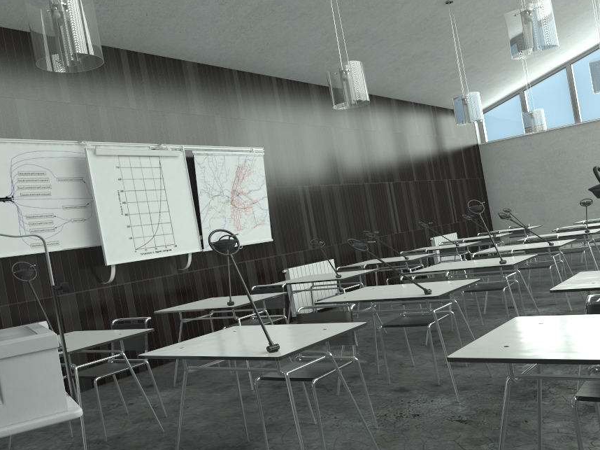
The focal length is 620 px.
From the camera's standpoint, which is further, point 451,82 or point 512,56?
point 451,82

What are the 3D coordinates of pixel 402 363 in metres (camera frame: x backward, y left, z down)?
(-4.84, -0.80, 1.09)

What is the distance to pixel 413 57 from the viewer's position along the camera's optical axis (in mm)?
9694

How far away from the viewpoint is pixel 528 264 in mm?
6941

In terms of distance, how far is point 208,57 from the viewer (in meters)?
7.30

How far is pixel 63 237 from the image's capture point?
18.1 ft

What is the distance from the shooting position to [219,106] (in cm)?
747

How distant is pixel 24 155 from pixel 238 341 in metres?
3.36

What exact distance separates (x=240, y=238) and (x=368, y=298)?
11.6 feet

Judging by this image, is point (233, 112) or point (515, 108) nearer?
point (233, 112)

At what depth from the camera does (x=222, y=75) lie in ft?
25.0

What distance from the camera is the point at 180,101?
22.9ft

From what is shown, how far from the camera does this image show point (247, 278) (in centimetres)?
739

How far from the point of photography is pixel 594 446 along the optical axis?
2.76 m

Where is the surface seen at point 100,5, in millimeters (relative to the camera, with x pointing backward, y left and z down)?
(-5689, 1817, -1997)

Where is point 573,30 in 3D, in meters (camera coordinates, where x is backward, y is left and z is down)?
(-11.36, -4.97, -3.53)

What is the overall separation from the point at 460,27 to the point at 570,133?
4992 millimetres

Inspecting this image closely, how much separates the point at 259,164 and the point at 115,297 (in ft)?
8.48

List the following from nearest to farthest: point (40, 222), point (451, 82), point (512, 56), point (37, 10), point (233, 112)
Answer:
point (37, 10) → point (512, 56) → point (40, 222) → point (233, 112) → point (451, 82)

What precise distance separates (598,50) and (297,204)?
27.0ft

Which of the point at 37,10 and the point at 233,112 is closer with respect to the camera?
the point at 37,10

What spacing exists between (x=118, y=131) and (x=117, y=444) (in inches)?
134

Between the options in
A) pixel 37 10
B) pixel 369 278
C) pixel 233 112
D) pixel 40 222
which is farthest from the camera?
pixel 369 278
